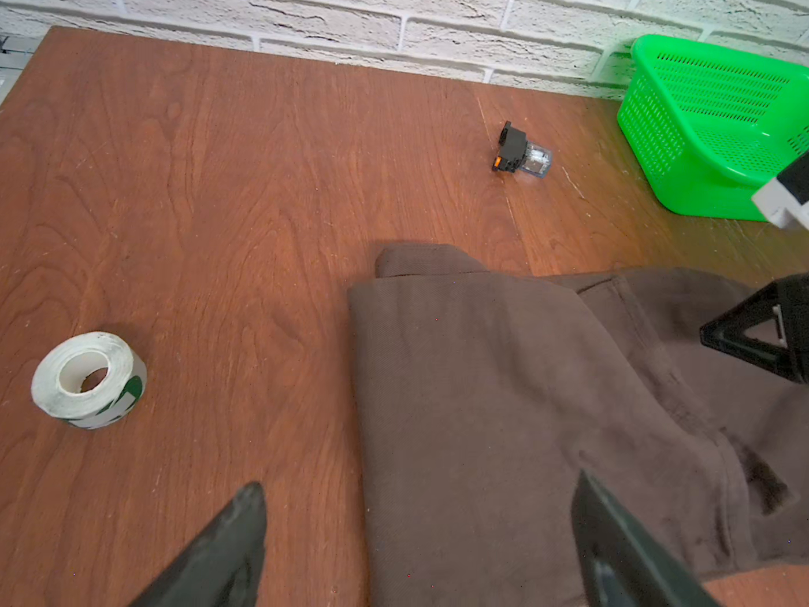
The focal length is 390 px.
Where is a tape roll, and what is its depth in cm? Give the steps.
Location: (90, 352)
Edges: (55, 347), (123, 416)
Size in pixels = √((123 − 55)² + (416 − 347)²) = 97 px
Physical size ≈ 6.0 cm
Depth = focal length × physical size ÷ size in pixels = 390 × 6.0 ÷ 97 = 24.1 cm
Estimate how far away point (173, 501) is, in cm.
24.9
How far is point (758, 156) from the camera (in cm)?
63.0
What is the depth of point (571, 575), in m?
0.27
